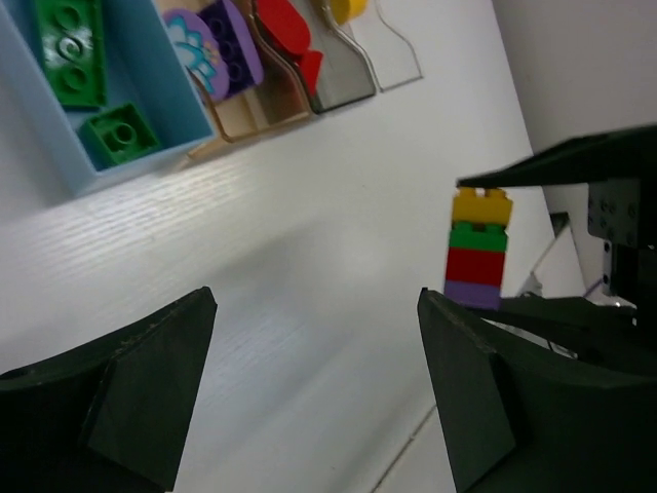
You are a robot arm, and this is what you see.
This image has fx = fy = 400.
- Loading items starting from the right side of the image, is the yellow brick at (489, 207) loaded after or before the green lego at (69, 23)?
- Before.
- Which side of centre would the green brick at (489, 240) appear on in a copy of this photo wrongly mirrored left-to-right once, right or left?
- Left.
- Dragging the green lego at (69, 23) to the left in the image: away from the centre or toward the centre?
- Away from the centre.
- Suppose a sheet of paper hides the photo's left half. Would most of the purple brick at (470, 295) be hidden?
- No.
